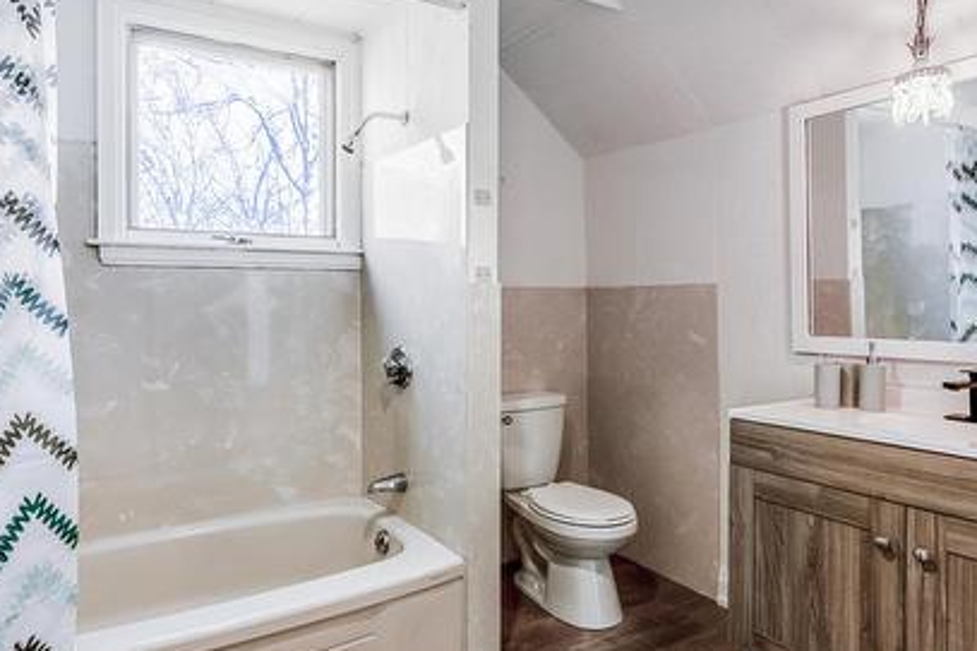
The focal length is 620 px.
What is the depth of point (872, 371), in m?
1.824
